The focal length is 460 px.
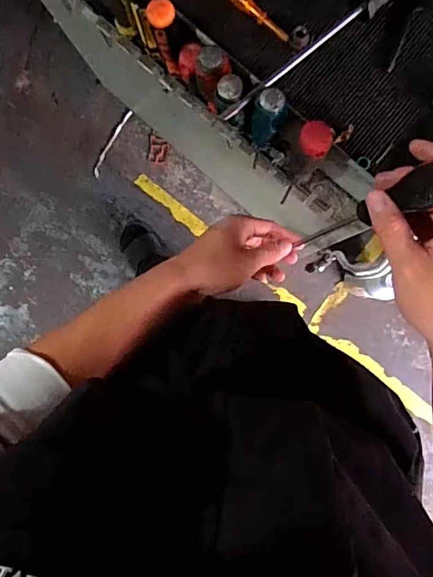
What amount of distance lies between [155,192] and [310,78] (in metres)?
1.041

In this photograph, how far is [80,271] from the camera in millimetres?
1425

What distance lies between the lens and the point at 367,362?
4.382 feet

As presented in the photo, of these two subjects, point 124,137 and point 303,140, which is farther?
point 124,137

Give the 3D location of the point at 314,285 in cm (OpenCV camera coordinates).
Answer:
(29.0, -1.0, 136.4)

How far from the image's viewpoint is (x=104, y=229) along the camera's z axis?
1436 mm

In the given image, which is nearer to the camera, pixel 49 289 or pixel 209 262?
pixel 209 262

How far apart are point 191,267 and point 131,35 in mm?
257

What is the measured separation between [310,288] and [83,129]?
85.0 cm

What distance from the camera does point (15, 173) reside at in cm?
143.5

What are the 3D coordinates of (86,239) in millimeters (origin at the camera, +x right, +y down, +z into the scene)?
(-407, -154, 1431)

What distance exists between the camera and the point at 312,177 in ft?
1.553

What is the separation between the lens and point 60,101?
141.1 centimetres

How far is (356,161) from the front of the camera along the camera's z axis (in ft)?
1.324

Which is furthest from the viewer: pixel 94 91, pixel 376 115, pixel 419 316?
pixel 94 91

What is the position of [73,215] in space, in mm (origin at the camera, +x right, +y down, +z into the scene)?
(-447, -229, 1433)

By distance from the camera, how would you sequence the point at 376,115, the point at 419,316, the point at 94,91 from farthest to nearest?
1. the point at 94,91
2. the point at 376,115
3. the point at 419,316

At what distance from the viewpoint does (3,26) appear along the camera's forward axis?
1391 millimetres

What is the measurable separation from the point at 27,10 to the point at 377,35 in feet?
4.401

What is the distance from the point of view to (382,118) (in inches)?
16.03

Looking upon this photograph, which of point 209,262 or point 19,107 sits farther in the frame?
point 19,107

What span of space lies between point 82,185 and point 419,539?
136.8 centimetres

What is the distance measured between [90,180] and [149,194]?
19.0 centimetres
